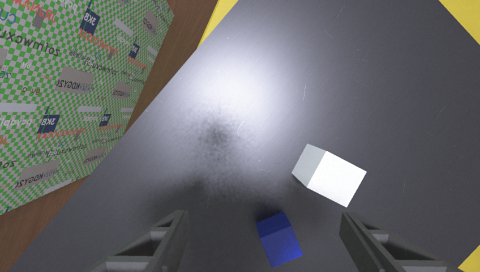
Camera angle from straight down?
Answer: 7°
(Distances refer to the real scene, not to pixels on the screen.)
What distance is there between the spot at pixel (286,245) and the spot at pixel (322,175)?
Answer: 8 centimeters
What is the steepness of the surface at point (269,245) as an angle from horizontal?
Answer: 0°
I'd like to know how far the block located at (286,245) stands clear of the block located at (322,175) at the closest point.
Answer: 4 centimeters
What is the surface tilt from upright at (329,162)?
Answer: 90°
